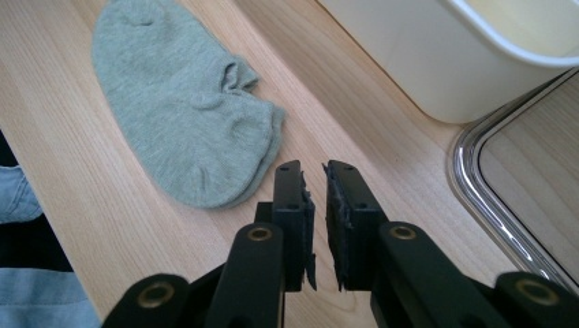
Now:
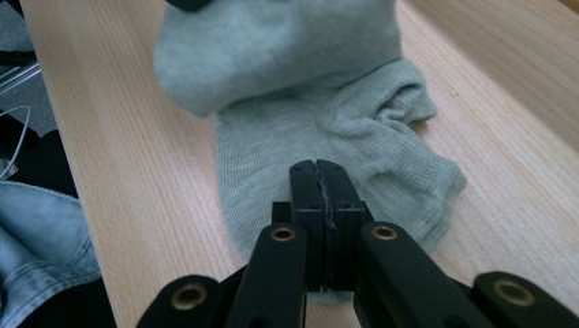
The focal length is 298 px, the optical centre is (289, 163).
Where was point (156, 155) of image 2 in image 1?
[81, 140]
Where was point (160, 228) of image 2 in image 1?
[89, 190]
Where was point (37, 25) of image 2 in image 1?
out of view
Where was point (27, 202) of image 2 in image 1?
out of view
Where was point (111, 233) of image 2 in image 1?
[53, 196]
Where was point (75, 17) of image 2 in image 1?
out of view
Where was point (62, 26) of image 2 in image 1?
out of view
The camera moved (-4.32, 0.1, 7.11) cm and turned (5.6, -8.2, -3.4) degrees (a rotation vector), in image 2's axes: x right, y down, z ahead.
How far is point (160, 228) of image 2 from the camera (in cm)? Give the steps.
Match in image 1: (89, 190)
Lens distortion: small
Corrected for the turn = (89, 190) rotated by (-5.6, 8.2, 3.4) degrees = (142, 206)
Disparity in y = 206 − 228 = -22 px
Pixels from centre = 206 − 163 = 43 px
Depth = (focal length × move down − pixels from centre × move ahead) ÷ disparity = (298 × 0.1 − 43 × 7.11) ÷ (-22) = (29.8 − 305.73) ÷ (-22) = -275.93 ÷ (-22) = 12.5 cm
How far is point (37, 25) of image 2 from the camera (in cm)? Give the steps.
Match in image 1: out of view, so can't triangulate
Depth by eye ≈ 17.8 cm
